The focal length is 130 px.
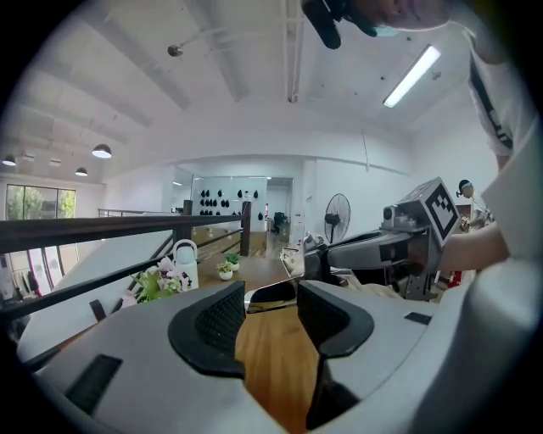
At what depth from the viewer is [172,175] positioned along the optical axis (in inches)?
120.43

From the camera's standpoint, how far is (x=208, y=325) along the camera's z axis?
6.4 cm

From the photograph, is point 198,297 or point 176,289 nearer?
point 198,297

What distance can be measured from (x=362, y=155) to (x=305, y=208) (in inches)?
69.91

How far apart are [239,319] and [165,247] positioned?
272.2 centimetres

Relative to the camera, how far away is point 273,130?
2223 millimetres

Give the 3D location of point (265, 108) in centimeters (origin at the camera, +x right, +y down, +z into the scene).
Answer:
(-12.6, -229.1, 221.8)

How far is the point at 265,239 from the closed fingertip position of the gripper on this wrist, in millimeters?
3917

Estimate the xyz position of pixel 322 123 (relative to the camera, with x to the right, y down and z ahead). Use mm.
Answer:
(1026, -1906, 2144)

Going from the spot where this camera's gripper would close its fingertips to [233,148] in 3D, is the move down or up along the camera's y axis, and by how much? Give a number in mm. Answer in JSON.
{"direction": "up", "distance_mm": 1418}

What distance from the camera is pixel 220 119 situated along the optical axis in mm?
2311

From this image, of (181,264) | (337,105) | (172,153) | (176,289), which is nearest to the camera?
(176,289)

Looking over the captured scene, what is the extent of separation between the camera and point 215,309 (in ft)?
0.24

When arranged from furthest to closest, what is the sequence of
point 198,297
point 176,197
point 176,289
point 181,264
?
point 176,197 → point 181,264 → point 176,289 → point 198,297

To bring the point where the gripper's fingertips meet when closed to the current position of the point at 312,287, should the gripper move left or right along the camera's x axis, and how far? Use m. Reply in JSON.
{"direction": "right", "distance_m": 0.025}

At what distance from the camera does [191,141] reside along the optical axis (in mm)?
2386

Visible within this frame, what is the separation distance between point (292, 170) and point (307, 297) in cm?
403.7

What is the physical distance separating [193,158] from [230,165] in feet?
5.01

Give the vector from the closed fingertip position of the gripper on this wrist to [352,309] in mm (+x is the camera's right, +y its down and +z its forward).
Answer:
(34, -5, -59)

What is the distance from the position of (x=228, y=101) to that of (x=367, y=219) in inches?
157.18

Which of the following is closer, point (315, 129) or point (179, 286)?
point (179, 286)

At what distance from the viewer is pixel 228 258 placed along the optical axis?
2.210 feet

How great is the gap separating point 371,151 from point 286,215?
3.28 meters

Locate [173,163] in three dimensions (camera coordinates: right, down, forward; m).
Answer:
(-2.372, -1.312, 2.504)

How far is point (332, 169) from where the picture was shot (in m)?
2.20

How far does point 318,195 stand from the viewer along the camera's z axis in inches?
87.74

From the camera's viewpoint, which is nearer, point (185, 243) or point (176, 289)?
point (176, 289)
